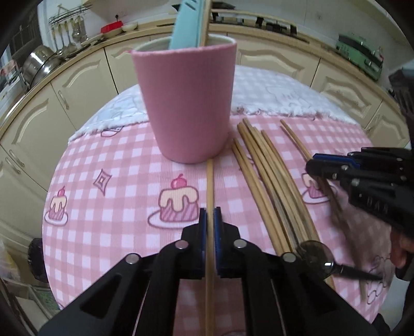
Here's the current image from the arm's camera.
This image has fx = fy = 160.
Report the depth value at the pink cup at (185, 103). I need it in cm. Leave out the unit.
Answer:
10.0
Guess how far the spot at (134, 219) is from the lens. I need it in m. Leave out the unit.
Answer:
0.126
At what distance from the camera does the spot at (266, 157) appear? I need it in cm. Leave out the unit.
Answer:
15.8
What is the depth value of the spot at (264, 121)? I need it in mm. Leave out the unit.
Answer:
196
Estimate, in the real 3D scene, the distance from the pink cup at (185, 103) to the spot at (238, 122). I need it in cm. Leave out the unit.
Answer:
10.8
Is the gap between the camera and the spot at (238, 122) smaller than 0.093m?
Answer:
No
